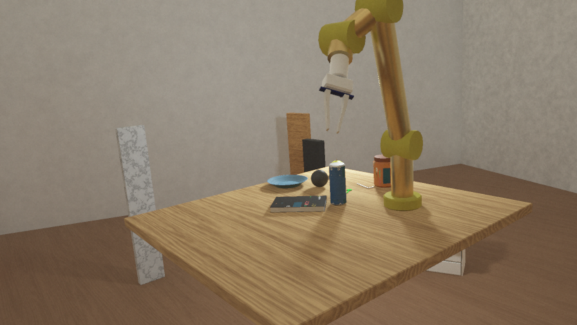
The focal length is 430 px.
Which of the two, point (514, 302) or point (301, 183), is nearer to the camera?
point (301, 183)

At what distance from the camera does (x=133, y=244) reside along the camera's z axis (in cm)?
272.7

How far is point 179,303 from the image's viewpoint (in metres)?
2.513

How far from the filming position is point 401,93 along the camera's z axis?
121.0 cm

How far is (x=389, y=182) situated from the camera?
1.544 m

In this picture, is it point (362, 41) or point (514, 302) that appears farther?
point (514, 302)

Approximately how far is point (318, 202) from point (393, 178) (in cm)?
24.7

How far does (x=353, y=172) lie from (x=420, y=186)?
0.347 meters

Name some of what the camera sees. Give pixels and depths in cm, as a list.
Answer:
- book (299, 204): 137.4 cm
- can (337, 184): 136.5 cm
- ball (319, 178): 158.5 cm
- jar (382, 171): 153.8 cm

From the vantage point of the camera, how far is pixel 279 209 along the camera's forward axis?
4.456 feet

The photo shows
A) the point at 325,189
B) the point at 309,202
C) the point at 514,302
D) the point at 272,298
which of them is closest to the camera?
the point at 272,298

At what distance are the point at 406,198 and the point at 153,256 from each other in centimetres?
201.2

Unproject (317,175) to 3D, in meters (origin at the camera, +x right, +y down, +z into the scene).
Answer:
(0.109, 0.049, 1.588)

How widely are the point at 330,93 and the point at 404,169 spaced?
1.200 feet

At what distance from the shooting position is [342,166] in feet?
4.461

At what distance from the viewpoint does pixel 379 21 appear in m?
1.129

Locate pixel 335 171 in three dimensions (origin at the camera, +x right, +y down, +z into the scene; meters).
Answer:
(0.148, 0.030, 1.358)

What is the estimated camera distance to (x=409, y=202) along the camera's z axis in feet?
4.200
